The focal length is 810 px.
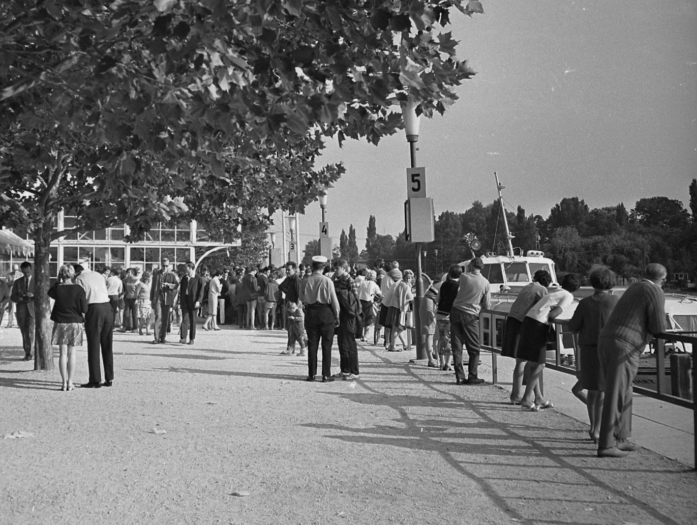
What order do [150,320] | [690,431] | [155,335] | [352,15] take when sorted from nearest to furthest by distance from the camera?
[352,15] → [690,431] → [155,335] → [150,320]

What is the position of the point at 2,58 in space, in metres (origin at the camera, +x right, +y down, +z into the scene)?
(-2.45, -1.45, 5.71)

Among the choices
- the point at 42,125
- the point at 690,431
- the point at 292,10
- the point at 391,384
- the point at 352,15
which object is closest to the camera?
the point at 292,10

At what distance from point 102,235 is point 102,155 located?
42.6 m

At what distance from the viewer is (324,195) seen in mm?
15173

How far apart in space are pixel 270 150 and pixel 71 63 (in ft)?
24.0

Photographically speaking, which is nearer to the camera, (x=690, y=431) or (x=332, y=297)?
(x=690, y=431)

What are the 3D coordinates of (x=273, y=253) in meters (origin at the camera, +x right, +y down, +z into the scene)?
(-3.83, -0.48, 41.56)

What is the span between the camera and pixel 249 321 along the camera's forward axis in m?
26.9

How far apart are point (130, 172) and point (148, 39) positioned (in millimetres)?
944

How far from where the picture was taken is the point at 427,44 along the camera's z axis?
20.3 feet

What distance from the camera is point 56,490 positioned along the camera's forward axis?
19.0 feet

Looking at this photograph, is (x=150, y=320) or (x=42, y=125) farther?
(x=150, y=320)

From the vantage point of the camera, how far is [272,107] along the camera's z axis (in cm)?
511

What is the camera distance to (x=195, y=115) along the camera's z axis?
5.04 meters

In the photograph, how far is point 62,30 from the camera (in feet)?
20.5

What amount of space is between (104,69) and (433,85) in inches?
92.5

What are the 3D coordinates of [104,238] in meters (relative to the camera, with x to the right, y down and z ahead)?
(-14.29, -1.42, 47.46)

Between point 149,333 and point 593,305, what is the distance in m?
18.0

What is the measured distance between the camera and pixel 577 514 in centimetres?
523

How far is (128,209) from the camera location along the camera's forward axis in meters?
11.4

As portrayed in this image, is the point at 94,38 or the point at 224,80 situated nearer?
the point at 224,80

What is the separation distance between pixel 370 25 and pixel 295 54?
3.34 feet
